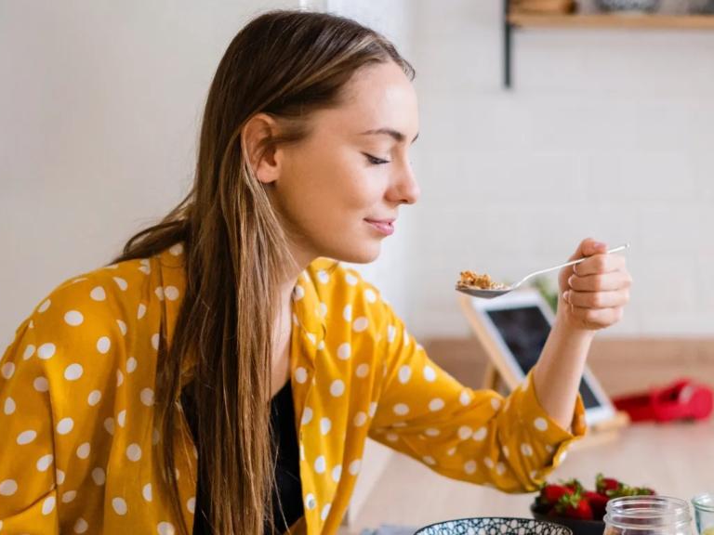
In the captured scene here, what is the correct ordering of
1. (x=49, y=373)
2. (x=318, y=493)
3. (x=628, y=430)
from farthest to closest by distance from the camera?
(x=628, y=430) → (x=318, y=493) → (x=49, y=373)

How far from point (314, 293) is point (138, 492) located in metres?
0.36

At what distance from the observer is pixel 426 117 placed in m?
2.52

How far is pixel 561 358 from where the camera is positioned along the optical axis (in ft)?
4.49

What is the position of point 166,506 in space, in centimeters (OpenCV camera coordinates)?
(-21, 27, 126)

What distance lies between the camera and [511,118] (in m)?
2.51

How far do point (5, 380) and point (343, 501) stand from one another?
1.52 feet

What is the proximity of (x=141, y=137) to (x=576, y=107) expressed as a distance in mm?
1240

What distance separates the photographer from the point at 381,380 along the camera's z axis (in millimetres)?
1475

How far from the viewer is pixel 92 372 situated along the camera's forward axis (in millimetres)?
1229

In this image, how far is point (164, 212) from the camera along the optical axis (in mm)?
1569

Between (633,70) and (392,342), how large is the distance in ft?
4.15

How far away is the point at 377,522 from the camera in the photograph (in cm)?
163

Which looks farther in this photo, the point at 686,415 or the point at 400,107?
the point at 686,415

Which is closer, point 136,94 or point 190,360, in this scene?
point 190,360

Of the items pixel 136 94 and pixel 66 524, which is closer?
pixel 66 524

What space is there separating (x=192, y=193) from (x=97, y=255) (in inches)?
11.5

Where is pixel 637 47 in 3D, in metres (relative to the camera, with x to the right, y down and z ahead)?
(0.62, -0.49, 2.49)

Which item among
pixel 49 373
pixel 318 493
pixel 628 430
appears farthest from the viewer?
pixel 628 430

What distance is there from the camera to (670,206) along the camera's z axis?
2513mm

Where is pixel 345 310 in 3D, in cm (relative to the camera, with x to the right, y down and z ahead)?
(-2, 6, 147)

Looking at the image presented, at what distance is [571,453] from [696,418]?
40 cm

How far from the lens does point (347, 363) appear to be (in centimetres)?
144
